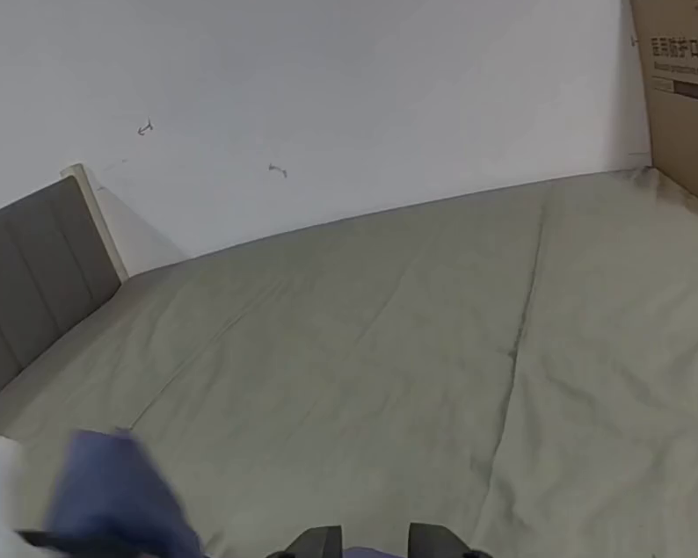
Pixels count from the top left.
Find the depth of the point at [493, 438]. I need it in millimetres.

about 423 mm

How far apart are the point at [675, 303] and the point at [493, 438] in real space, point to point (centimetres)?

about 30.8 cm

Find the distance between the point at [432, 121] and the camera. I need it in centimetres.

about 113.5 cm

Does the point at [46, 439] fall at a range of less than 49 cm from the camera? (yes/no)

no

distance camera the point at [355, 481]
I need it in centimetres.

about 42.3 cm

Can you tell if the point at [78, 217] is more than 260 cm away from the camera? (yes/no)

no

